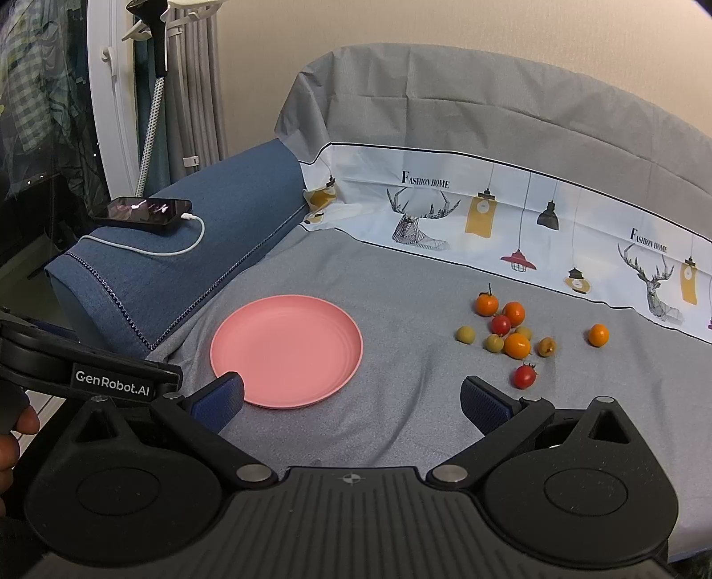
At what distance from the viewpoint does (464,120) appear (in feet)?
2.09

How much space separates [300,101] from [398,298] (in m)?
0.56

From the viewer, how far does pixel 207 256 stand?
0.47 metres

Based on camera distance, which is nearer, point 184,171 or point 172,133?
point 172,133

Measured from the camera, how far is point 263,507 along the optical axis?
1.85 inches

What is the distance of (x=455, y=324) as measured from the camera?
50.0cm

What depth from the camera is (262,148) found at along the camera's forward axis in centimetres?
71.5

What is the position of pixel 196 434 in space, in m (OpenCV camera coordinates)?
(-0.038, 0.032, 0.069)

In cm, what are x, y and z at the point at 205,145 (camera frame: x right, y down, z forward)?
(-50.9, -52.6, 97.8)

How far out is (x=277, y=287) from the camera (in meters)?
0.55

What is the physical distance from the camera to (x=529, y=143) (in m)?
0.62

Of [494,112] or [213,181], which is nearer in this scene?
[213,181]

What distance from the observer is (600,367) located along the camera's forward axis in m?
0.42

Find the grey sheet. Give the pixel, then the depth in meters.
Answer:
(414, 414), 0.365 meters

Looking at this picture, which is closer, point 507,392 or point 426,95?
point 507,392

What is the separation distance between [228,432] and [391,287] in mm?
355

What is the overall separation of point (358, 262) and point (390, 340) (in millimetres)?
204

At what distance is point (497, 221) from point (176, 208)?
661 millimetres
